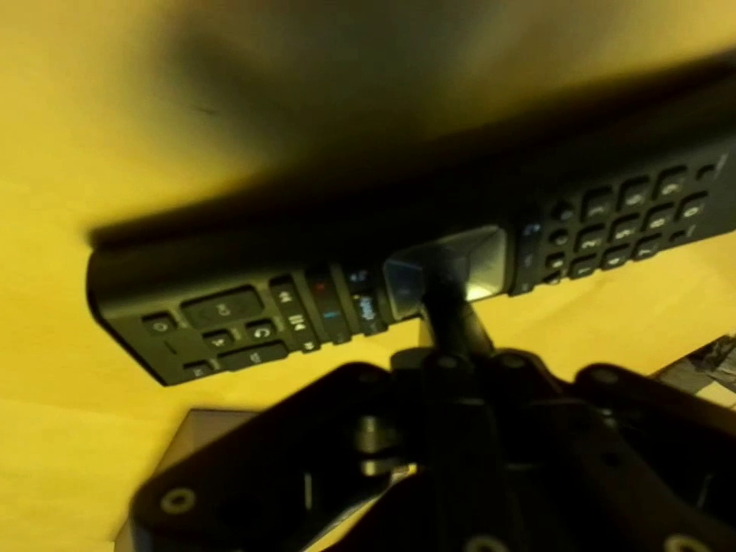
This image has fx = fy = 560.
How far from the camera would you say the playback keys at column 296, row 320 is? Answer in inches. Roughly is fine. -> 6
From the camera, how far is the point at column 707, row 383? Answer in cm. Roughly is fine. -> 122
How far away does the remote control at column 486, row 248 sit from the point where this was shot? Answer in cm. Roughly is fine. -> 15
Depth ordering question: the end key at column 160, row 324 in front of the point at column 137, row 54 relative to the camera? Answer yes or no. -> No
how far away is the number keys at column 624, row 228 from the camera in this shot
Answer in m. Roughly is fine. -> 0.16
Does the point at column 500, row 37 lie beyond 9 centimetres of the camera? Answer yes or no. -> Yes
